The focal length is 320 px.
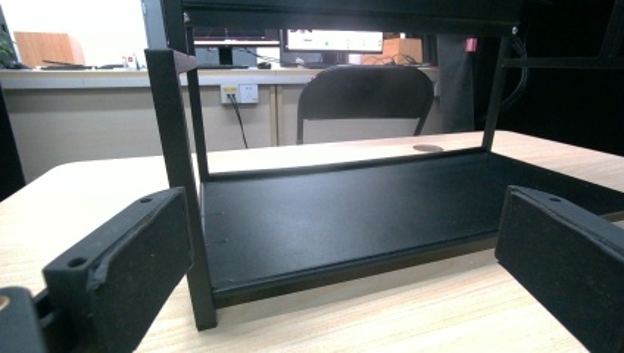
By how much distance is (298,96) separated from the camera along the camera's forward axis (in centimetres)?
161.8

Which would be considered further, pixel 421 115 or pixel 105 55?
pixel 105 55

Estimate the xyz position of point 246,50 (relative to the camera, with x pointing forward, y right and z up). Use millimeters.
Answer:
(1864, -382, 738)

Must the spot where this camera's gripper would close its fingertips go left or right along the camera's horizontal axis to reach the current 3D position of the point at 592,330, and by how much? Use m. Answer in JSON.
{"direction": "right", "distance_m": 0.046}

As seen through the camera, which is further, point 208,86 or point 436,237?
point 208,86

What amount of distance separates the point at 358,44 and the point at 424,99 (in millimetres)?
939

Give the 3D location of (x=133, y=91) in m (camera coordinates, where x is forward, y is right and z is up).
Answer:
(1.368, -0.768, 0.367)

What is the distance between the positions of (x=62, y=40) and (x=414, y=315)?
12.527ft

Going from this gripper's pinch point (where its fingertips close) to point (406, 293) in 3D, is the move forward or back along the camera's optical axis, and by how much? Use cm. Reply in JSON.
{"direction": "forward", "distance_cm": 11.2}

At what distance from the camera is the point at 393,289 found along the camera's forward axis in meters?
0.230

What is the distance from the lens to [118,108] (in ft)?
4.490

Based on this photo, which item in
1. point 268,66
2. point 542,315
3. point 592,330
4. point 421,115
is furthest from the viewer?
point 268,66

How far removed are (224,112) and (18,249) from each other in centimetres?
129.8

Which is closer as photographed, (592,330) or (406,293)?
(592,330)

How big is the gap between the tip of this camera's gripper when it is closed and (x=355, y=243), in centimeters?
15.8

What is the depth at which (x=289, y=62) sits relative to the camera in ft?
6.293

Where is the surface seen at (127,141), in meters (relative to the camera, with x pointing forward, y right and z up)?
(1.424, -0.825, 0.158)

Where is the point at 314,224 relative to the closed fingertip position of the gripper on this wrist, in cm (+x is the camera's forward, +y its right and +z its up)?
(17.9, -0.7, -3.6)

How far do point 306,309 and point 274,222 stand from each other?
0.328ft

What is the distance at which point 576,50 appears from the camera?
3.860ft

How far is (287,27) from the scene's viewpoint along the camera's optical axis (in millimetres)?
320

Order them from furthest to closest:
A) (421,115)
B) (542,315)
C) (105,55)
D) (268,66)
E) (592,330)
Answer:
(105,55) > (268,66) > (421,115) > (542,315) > (592,330)

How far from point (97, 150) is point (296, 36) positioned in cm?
116.5

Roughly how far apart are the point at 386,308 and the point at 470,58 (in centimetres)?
154.6

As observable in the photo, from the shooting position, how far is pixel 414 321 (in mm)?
201

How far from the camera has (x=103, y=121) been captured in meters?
1.366

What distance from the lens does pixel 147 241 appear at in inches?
2.90
